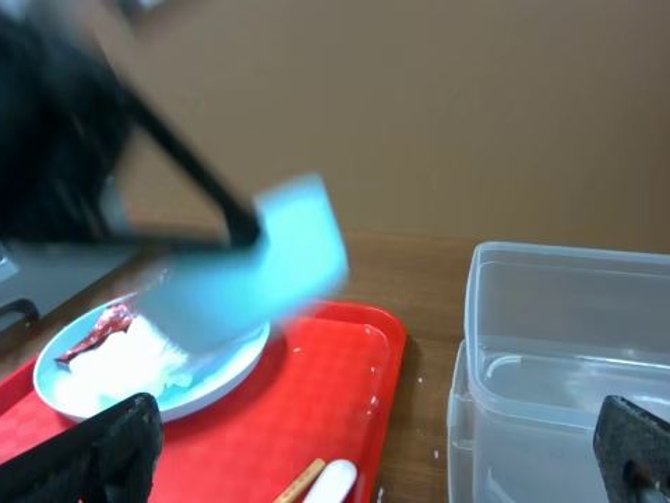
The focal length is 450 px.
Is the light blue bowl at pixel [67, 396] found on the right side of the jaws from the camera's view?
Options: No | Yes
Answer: No
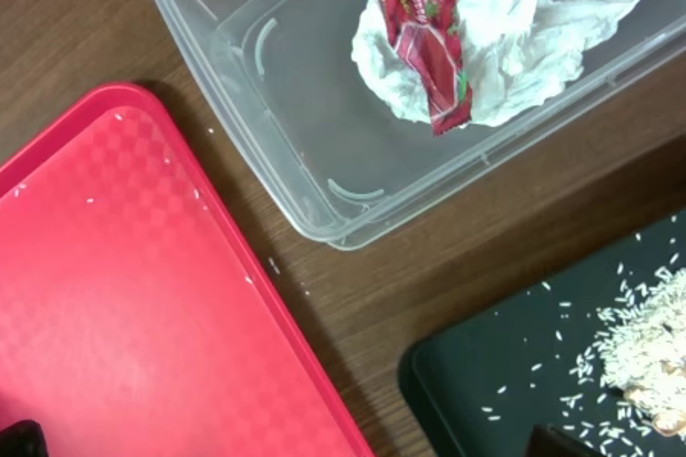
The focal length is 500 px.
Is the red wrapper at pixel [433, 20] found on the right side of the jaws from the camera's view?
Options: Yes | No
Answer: Yes
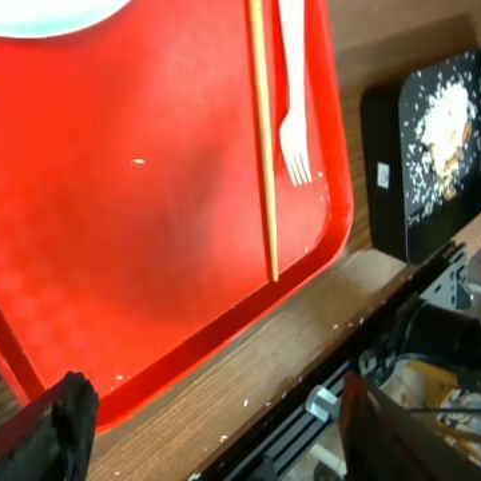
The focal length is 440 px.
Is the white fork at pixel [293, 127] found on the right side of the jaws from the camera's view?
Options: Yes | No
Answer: Yes
